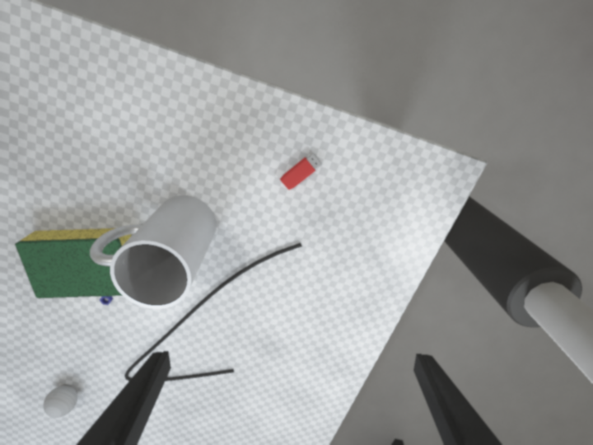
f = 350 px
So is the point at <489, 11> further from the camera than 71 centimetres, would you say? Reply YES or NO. YES.
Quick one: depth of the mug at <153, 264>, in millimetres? ~365 millimetres.
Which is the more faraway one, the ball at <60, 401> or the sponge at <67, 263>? The ball.
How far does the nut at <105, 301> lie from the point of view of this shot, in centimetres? ~44.4 centimetres.
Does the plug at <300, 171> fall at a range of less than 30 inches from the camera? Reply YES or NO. YES.
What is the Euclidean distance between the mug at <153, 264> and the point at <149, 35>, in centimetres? ~101.9 centimetres.
